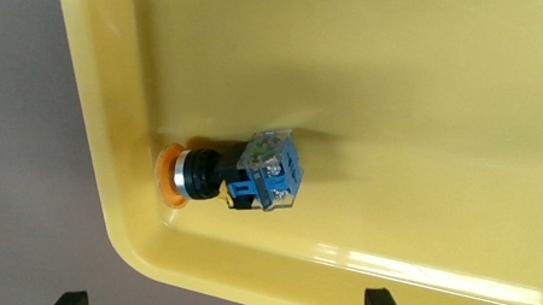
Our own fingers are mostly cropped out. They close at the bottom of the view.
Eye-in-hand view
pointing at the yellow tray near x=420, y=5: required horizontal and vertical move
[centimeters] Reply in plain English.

The move is 8.4 centimetres to the right and 10.9 centimetres up.

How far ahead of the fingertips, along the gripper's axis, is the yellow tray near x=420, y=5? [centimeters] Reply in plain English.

5.8 centimetres.

